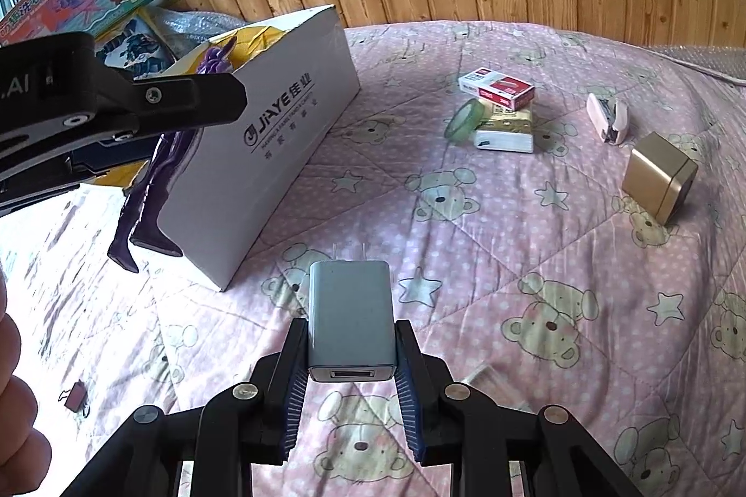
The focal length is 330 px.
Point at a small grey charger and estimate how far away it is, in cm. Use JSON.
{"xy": [351, 321], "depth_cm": 11.2}
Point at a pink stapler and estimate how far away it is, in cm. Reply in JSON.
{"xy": [610, 120], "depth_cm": 22.8}
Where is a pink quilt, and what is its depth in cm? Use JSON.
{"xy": [529, 275], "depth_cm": 19.5}
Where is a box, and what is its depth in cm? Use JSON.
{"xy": [486, 83], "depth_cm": 26.6}
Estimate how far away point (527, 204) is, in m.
0.23
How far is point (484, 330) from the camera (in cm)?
18.3
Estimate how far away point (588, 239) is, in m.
0.19
